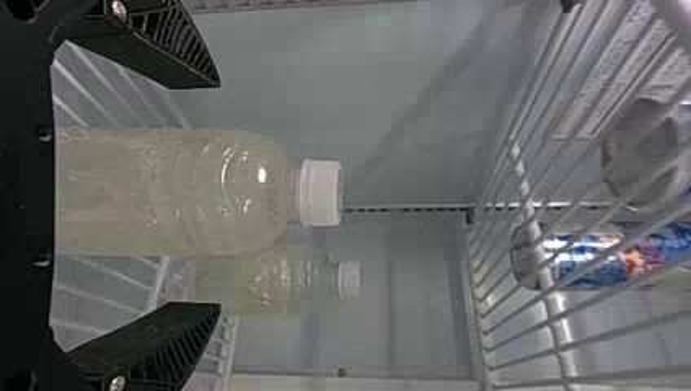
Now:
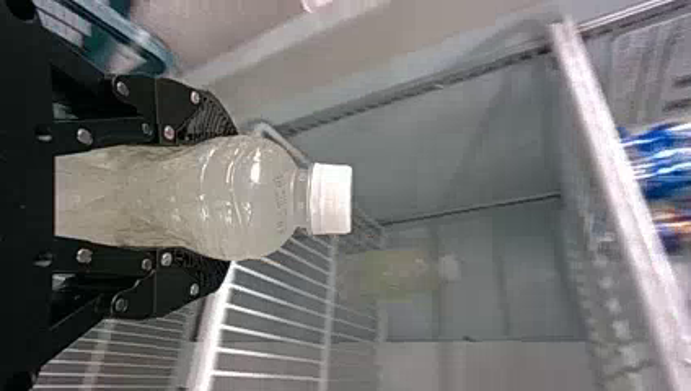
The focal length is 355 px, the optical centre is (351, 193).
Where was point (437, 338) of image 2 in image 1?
[303, 370]
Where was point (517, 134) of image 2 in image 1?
[461, 117]
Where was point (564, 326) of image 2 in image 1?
[454, 363]
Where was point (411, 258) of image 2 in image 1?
[296, 259]
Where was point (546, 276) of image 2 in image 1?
[441, 301]
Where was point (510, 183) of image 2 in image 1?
[426, 185]
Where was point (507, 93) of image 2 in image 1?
[478, 47]
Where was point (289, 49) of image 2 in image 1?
out of view
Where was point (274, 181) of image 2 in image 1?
moved
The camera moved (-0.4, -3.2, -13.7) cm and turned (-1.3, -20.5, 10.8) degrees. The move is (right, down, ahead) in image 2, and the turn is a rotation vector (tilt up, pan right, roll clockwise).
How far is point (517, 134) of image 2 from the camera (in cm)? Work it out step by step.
Same point in image 1: (461, 117)
Lens distortion: small
Corrected for the turn = (461, 117) rotated by (1.3, 20.5, -10.8) degrees = (604, 56)
Disparity in x = 604 − 517 = 87 px
Pixels from centre = 604 − 351 = 253 px
Depth = (focal length × move right − pixels from centre × move ahead) / disparity = (355 × (-0.4) − 253 × (-13.7)) / 87 = (-142 − (-3466.1)) / 87 = 3324.1 / 87 = 38.2 cm
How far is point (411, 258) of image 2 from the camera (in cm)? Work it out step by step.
Same point in image 1: (296, 259)
Lens distortion: small
Corrected for the turn = (296, 259) rotated by (1.3, 20.5, -10.8) degrees = (437, 249)
Disparity in x = 437 − 411 = 26 px
Pixels from centre = 437 − 351 = 86 px
Depth = (focal length × move right − pixels from centre × move ahead) / disparity = (355 × (-0.4) − 86 × (-13.7)) / 26 = (-142 − (-1178.2)) / 26 = 1036.2 / 26 = 39.9 cm
